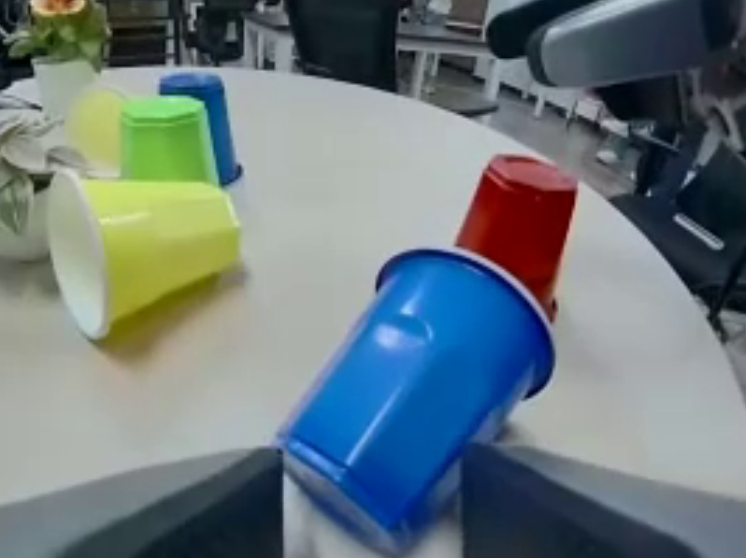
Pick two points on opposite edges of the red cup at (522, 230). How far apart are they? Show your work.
Real size ~ 5.0 cm
Endpoints: (469, 210), (563, 246)
Size in pixels = sqrt((563 - 469)**2 + (246 - 210)**2) = 101 px
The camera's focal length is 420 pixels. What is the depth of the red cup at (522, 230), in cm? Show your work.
Distance from the camera = focal length * real size / size in pixels = 420 * 5.0 / 101 = 20.8 cm
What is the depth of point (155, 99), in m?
0.226
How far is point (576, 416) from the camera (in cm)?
17.3
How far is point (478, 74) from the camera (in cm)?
458.4
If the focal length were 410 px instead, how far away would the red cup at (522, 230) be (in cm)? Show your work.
Distance from the camera = focal length * real size / size in pixels = 410 * 5.0 / 101 = 20.3 cm
